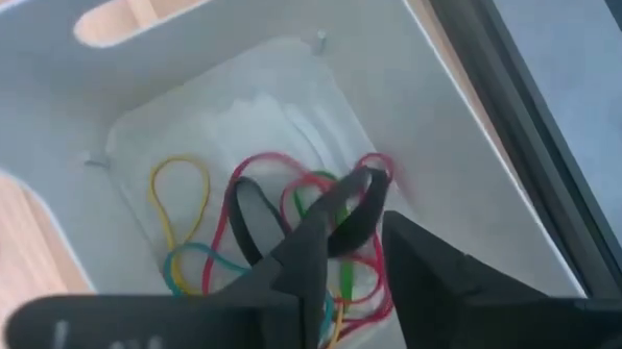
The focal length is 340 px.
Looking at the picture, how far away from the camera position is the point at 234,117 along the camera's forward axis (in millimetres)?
176

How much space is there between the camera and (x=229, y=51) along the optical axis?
173mm

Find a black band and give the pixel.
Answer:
(368, 195)

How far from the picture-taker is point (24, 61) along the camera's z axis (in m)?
0.110

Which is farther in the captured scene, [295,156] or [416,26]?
[295,156]

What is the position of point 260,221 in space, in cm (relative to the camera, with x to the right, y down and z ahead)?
(-2.5, 2.3, 16.9)

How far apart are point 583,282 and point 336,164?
156mm

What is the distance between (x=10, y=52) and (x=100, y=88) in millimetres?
39

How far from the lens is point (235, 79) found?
0.581 ft

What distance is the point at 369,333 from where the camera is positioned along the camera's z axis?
171 millimetres

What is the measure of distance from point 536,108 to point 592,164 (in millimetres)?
46

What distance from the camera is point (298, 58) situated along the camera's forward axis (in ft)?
0.595

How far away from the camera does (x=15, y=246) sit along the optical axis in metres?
0.161

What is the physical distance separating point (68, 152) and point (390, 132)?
13.8cm

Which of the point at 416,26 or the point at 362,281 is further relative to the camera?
the point at 362,281

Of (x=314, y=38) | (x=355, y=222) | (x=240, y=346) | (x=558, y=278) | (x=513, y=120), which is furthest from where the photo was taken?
(x=513, y=120)

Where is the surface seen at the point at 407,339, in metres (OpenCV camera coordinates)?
(0.025, 0.042, 0.085)

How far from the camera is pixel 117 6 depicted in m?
0.179
